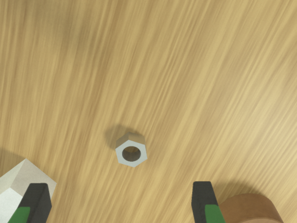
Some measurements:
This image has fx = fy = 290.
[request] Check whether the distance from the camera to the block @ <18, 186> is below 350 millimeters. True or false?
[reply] True.
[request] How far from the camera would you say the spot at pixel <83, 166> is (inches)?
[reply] About 8.1 inches.
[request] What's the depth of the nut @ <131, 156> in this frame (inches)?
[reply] About 7.8 inches.
